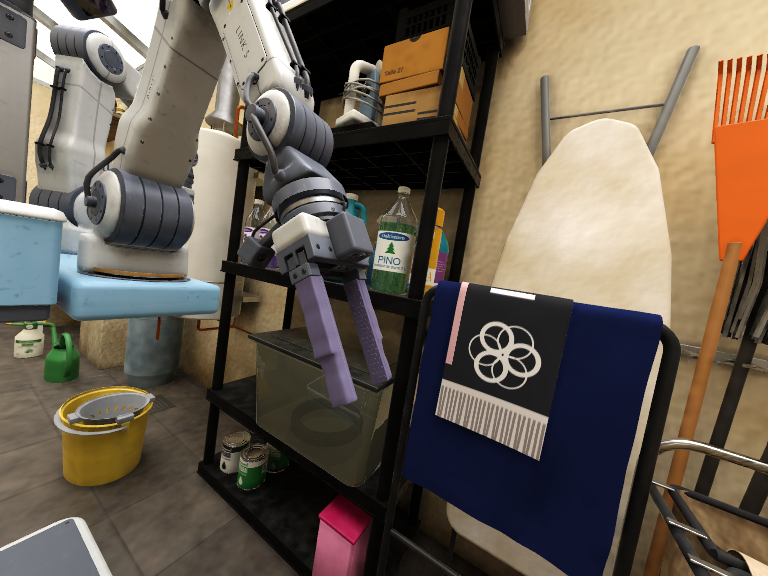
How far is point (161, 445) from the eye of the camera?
52.36 inches

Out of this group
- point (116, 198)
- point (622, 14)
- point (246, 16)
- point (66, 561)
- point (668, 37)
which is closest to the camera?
point (246, 16)

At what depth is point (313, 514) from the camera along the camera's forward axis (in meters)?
1.030

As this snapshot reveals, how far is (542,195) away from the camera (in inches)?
31.67

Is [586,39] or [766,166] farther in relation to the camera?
[586,39]

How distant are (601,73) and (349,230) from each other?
1122mm

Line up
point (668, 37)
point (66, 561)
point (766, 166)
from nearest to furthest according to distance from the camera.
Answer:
point (766, 166), point (66, 561), point (668, 37)

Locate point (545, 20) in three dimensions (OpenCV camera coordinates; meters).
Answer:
(0.549, -0.909, 0.915)

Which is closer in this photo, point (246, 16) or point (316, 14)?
point (246, 16)

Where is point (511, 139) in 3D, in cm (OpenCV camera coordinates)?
(45.5, -52.9, 96.0)

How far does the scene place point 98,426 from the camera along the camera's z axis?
3.376ft

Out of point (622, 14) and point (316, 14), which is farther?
point (316, 14)

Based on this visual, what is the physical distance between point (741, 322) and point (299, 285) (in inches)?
37.53

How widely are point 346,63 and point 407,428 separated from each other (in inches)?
54.08

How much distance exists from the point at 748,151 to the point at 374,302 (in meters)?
0.899

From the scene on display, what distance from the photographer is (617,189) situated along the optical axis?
2.360ft

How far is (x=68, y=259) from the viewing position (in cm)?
48.8

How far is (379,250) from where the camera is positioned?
30.43 inches

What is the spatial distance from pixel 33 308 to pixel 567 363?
30.36 inches

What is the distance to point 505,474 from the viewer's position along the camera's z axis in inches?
21.62

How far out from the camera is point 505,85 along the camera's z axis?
974mm

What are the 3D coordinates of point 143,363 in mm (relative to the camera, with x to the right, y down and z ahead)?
(-1577, 495, 1764)

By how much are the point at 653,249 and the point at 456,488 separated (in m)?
0.744
